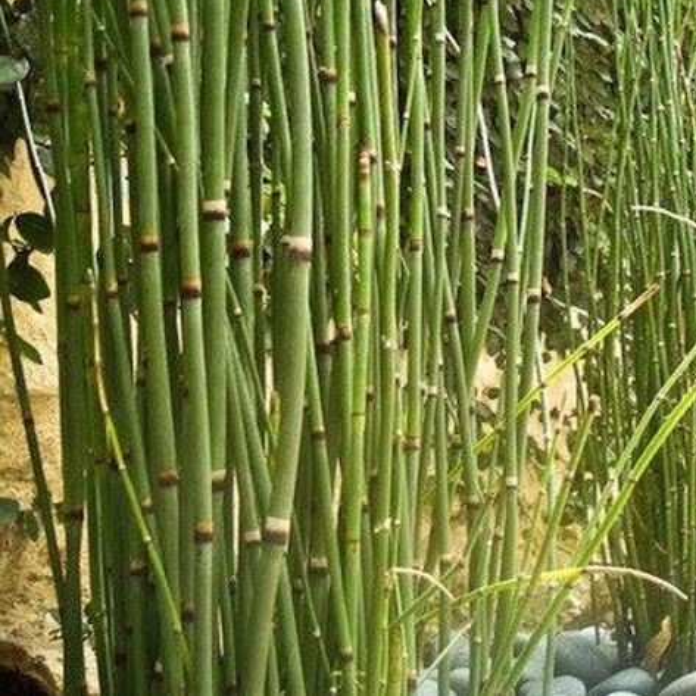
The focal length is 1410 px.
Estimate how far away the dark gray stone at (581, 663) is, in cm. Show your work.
Edge pixels: (555, 643), (614, 670)
True span ≈ 7.0 cm
Span in the image = √((614 − 555)² + (670 − 643)²) = 65 px
Distance from the camera = focal length × true span ÷ span in the image = 1410 × 7.0 ÷ 65 = 151.8 cm
